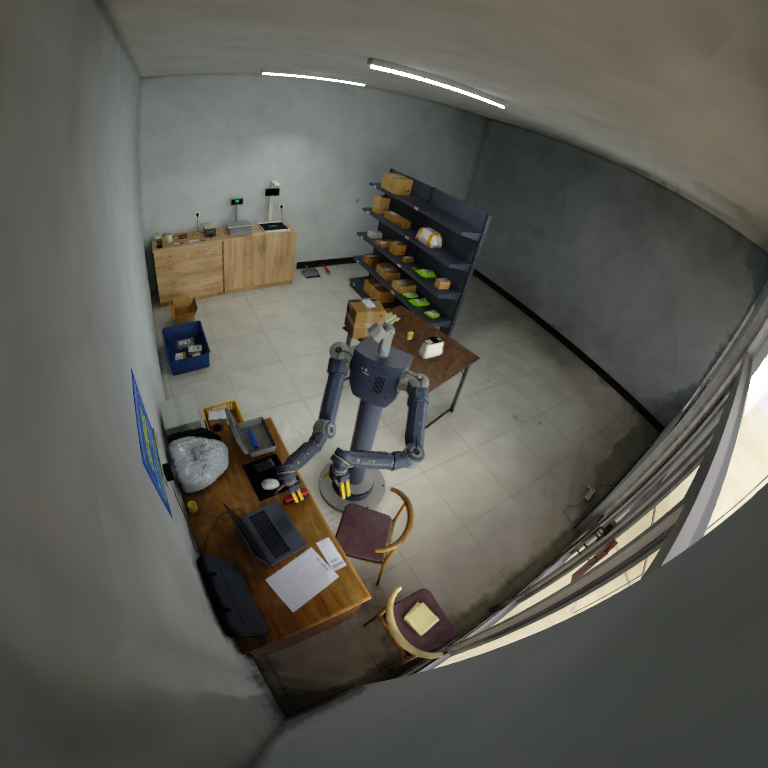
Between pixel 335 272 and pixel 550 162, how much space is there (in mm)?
3836

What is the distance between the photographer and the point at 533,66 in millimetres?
894

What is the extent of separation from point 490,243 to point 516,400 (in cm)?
336.8

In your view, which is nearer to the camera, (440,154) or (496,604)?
(496,604)

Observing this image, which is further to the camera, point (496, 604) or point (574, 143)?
point (574, 143)

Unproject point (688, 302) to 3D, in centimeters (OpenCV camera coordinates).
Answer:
(387.7, -103.8, 358.4)

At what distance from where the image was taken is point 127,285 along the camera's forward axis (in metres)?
1.496

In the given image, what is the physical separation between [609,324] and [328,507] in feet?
14.888

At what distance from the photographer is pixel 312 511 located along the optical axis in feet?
6.256

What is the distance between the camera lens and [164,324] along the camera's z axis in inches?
156.22

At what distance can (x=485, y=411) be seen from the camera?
12.872 ft

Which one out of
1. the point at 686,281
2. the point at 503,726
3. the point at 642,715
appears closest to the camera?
the point at 642,715

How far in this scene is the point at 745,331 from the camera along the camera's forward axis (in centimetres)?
156.0

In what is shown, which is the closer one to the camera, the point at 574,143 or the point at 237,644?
the point at 237,644

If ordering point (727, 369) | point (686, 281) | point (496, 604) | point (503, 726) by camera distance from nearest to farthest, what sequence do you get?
point (503, 726)
point (727, 369)
point (496, 604)
point (686, 281)

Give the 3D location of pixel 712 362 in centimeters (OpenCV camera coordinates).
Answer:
(417.1, -27.3, 346.0)

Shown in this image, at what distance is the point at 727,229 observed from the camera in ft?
9.336

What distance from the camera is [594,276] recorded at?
4692 mm

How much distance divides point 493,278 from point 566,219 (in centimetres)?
182.7

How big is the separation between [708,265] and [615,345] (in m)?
1.839

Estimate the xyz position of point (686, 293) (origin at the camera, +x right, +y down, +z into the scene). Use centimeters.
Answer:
(384.9, -115.2, 357.7)

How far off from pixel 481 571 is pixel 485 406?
1.894 m

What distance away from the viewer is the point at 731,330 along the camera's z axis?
3.147m
